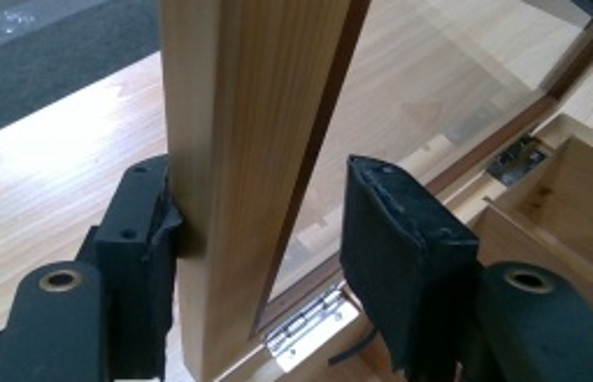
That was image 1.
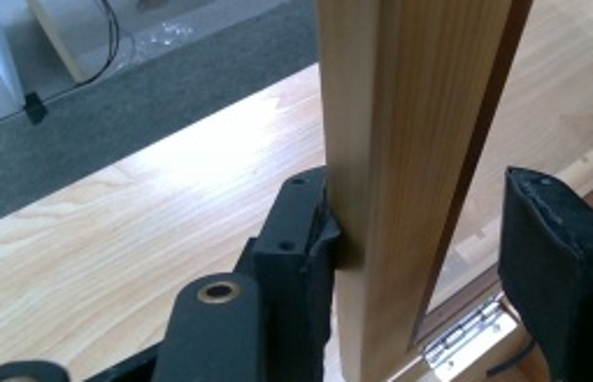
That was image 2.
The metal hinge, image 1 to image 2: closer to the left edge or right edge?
right edge
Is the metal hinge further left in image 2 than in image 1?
no
